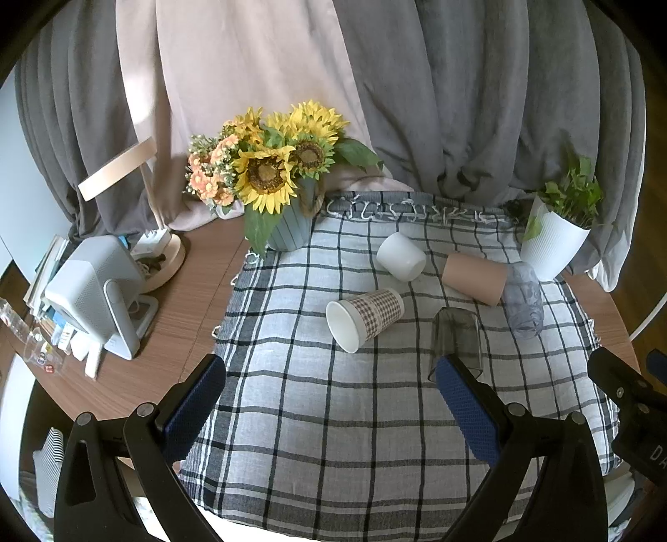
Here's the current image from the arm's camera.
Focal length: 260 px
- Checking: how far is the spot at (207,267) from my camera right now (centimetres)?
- 49.8 centimetres.
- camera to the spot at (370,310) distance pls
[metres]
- Depth: 0.320 metres.
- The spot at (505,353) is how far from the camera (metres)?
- Roughly 0.317 metres.
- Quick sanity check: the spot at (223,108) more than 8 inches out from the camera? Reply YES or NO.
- YES
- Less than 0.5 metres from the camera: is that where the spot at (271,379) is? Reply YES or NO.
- YES
